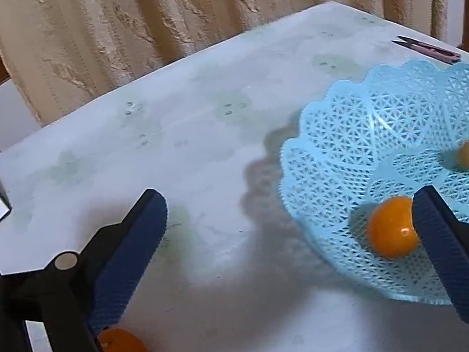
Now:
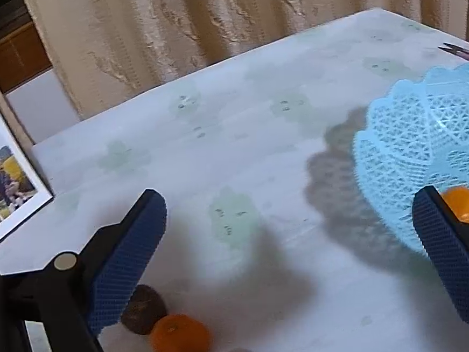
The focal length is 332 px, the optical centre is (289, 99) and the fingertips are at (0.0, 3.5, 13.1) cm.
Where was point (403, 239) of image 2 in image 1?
[335, 254]
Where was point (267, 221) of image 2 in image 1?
[202, 232]
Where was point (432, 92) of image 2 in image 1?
[376, 92]
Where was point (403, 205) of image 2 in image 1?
[339, 216]
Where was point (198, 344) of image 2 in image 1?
out of view
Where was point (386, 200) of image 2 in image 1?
[320, 212]
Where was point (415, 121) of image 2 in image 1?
[357, 124]
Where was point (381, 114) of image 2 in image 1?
[317, 118]
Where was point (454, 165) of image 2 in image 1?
[400, 170]
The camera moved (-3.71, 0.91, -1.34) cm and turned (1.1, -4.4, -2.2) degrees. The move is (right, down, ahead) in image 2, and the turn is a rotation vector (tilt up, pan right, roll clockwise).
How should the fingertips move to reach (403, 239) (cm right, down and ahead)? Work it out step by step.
In image 1: (335, 254)
Lens distortion: too large to triangulate
Estimated depth ≈ 16.8 cm
Right of the camera ≈ 6.4 cm
Down from the camera ≈ 7.9 cm
Offset = (right, down, depth) - fingertips = (6.4, 7.9, 16.8) - (0.0, 3.5, 13.1) = (6.4, 4.4, 3.7) cm
Between the fingers? no
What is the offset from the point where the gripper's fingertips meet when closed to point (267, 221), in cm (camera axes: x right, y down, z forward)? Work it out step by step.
In image 1: (202, 232)
Lens distortion: too large to triangulate
Estimated depth ≈ 26.2 cm
Right of the camera ≈ -1.8 cm
Down from the camera ≈ 10.1 cm
Offset = (right, down, depth) - fingertips = (-1.8, 10.1, 26.2) - (0.0, 3.5, 13.1) = (-1.8, 6.6, 13.1) cm
Between the fingers? no
